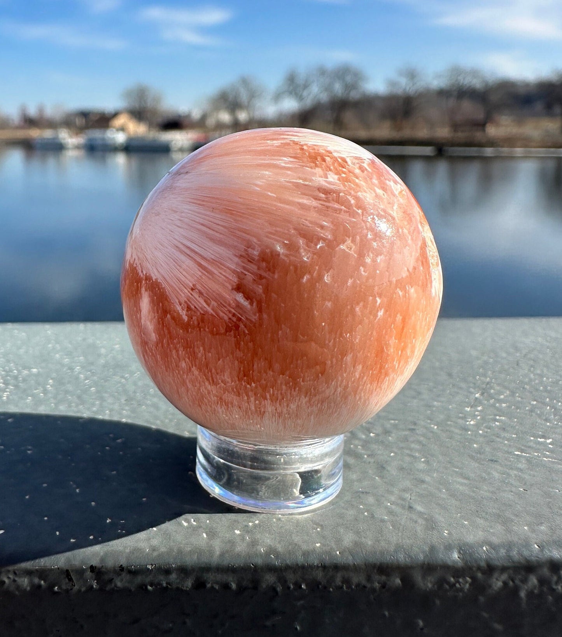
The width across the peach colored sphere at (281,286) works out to 0.051 meters.
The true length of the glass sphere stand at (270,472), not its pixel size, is 0.026 meters.
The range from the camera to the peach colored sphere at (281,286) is 0.149 meters.
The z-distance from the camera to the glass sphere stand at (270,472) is 0.169 meters.
